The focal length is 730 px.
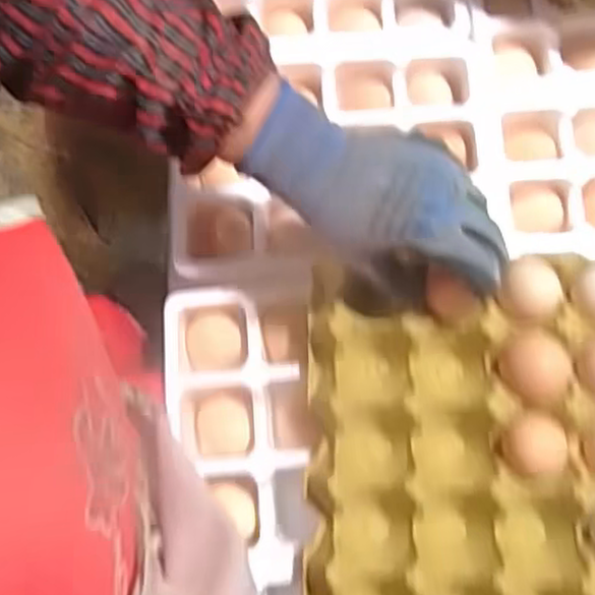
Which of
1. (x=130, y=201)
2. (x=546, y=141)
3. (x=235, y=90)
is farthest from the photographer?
(x=130, y=201)

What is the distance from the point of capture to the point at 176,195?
543mm

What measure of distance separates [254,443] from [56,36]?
296mm

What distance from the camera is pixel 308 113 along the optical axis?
0.423m

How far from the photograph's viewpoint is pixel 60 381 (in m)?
0.277

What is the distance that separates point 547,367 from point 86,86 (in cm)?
32.9

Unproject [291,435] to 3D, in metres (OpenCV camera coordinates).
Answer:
(-0.004, 0.094, 0.536)

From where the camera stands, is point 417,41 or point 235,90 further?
point 417,41

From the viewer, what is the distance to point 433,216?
0.408 m

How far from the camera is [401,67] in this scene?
0.584 meters

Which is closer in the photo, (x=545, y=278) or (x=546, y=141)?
(x=545, y=278)

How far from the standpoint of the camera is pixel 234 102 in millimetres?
384

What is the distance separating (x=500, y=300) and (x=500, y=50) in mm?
231

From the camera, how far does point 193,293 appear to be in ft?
1.775

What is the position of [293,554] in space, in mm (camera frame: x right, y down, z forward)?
(-2, 164, 506)

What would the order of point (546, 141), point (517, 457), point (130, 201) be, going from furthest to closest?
point (130, 201) → point (546, 141) → point (517, 457)

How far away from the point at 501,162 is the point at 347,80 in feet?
0.463

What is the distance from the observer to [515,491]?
473 millimetres

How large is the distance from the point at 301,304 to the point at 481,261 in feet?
0.521

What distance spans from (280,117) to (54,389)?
207 millimetres

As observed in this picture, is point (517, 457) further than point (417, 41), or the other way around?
point (417, 41)

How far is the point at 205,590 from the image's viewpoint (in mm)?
451

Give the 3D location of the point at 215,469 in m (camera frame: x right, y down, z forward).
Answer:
(-0.056, 0.113, 0.521)
